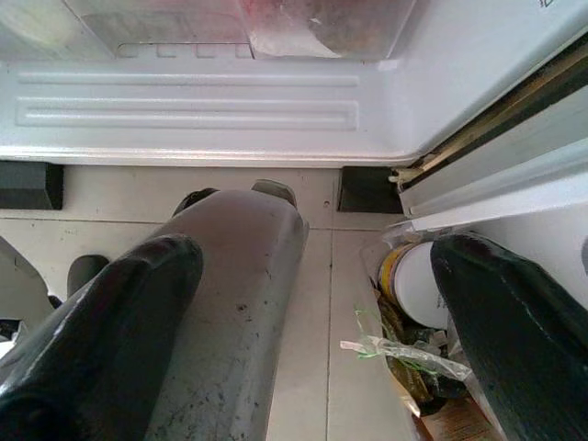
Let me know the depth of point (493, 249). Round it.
~8 cm
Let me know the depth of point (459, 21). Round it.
~26 cm
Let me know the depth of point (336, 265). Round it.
~56 cm
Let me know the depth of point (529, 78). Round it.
~21 cm
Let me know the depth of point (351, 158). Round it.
~44 cm
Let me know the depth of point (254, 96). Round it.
~42 cm
